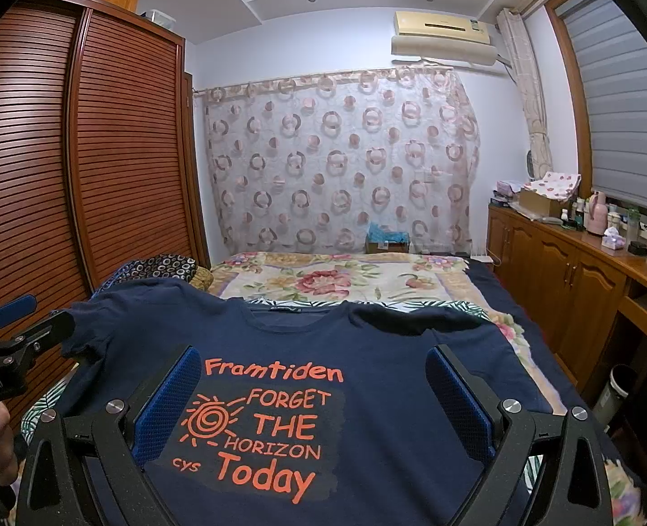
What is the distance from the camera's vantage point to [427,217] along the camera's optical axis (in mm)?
2104

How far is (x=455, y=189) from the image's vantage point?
199.3cm

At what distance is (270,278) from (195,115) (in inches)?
71.80

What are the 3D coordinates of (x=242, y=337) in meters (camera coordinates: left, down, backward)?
(0.132, 0.122, -0.445)

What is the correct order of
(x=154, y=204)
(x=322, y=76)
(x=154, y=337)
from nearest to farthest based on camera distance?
(x=154, y=337) < (x=154, y=204) < (x=322, y=76)

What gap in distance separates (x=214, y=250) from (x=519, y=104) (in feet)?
9.947

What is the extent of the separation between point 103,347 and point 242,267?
3.790ft

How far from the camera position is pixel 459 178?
6.426 ft

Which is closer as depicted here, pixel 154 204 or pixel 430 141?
pixel 154 204

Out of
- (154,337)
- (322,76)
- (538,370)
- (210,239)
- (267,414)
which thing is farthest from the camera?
(210,239)

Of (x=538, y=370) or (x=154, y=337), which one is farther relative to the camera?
(x=538, y=370)

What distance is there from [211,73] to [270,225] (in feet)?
5.043

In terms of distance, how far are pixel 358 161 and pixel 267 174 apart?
0.735 meters

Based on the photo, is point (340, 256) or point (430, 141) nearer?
point (340, 256)

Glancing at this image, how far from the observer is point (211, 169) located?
225.4 cm

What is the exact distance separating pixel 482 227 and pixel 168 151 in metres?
2.258

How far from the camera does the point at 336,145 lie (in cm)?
206.3

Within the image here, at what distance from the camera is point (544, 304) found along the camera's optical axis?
4.031 feet

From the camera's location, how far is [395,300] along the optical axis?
3.534ft

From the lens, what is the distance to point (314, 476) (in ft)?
0.688

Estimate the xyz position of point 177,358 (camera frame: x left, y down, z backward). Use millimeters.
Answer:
(57, 37, -96)

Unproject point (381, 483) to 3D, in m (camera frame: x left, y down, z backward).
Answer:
(-0.056, 0.200, -0.198)

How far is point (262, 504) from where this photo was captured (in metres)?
0.177
